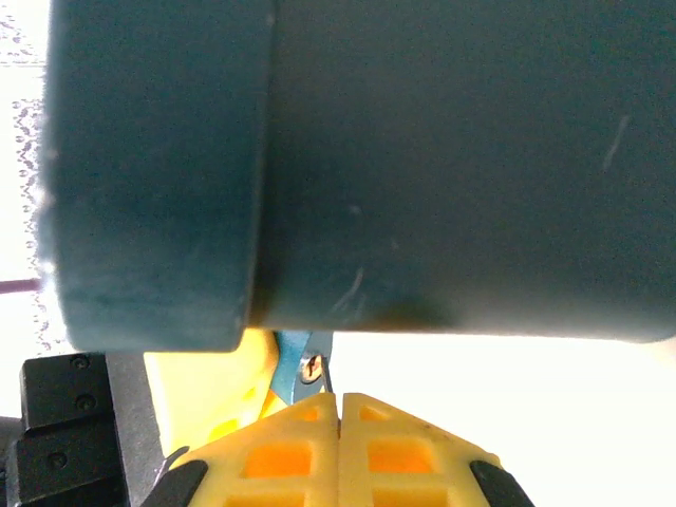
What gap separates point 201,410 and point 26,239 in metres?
0.736

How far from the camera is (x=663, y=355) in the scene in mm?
85

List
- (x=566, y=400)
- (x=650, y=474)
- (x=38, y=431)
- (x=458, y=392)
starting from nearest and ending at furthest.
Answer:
(x=650, y=474), (x=566, y=400), (x=38, y=431), (x=458, y=392)

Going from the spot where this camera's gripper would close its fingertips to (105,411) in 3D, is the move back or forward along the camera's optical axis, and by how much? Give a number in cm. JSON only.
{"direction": "forward", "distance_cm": 5.0}

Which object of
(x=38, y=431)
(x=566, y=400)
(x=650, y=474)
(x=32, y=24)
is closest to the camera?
(x=650, y=474)

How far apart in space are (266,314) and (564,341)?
0.285ft

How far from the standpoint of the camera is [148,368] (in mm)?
108

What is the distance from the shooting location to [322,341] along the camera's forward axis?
110 mm

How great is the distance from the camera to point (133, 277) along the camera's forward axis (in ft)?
0.171

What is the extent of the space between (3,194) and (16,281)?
143 millimetres

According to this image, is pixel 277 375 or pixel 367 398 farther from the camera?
pixel 277 375

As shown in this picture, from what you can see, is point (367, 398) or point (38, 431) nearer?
point (367, 398)

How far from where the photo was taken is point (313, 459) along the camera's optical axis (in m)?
0.066

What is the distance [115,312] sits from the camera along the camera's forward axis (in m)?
0.053

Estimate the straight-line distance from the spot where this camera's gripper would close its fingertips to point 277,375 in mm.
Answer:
23

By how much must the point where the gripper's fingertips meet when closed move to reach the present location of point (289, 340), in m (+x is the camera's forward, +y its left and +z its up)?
(0.014, 0.013, 0.014)

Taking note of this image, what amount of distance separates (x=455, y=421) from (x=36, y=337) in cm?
71.3

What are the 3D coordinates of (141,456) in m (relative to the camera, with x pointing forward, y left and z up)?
(0.110, 0.053, -0.053)

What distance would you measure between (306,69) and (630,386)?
0.319 ft

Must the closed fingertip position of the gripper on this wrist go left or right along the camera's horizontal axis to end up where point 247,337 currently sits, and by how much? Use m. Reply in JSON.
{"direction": "left", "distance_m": 0.024}

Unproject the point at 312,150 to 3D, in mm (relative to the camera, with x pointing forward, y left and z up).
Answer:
(52, 3, 14)

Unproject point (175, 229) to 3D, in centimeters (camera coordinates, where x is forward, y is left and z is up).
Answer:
(5.6, 2.2, 0.4)

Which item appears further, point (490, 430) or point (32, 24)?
point (32, 24)

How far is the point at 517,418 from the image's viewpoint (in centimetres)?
13.3

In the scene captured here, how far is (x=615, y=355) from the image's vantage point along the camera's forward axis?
0.314ft

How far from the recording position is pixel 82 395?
14.2 cm
